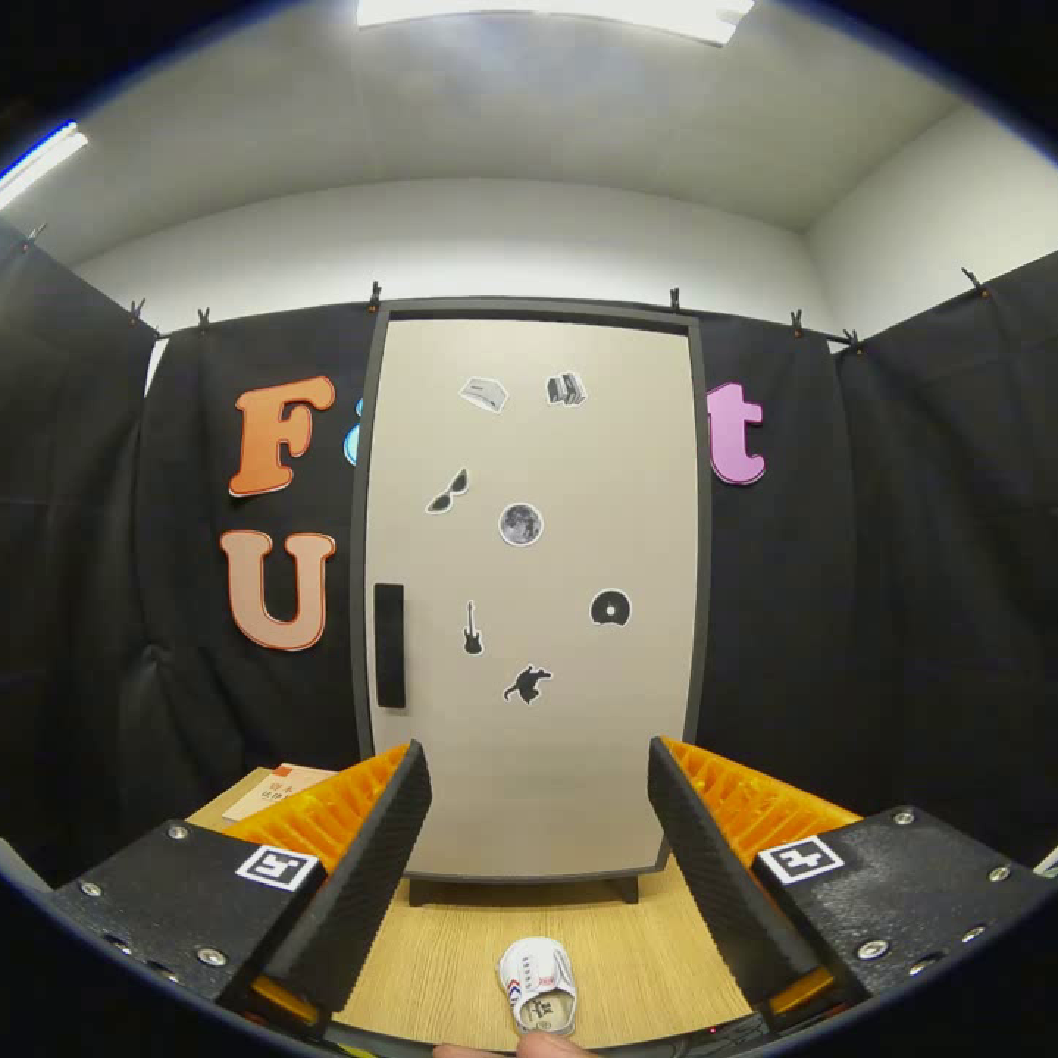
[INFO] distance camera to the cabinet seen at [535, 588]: 19 inches
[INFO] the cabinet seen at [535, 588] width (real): 14 inches
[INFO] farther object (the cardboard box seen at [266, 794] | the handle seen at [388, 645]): the cardboard box
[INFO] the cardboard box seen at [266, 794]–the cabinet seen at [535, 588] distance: 26 inches
